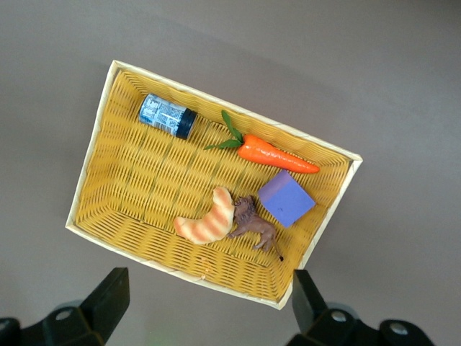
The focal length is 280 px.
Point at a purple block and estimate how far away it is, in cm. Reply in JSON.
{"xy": [285, 200], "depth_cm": 43.5}
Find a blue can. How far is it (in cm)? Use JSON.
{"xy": [175, 119], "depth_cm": 41.2}
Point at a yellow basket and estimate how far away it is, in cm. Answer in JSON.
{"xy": [146, 176], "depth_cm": 48.5}
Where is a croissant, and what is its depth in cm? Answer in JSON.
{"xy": [207, 230], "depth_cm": 47.2}
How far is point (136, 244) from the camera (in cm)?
45.6
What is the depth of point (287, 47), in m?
0.441
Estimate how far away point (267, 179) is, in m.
0.487
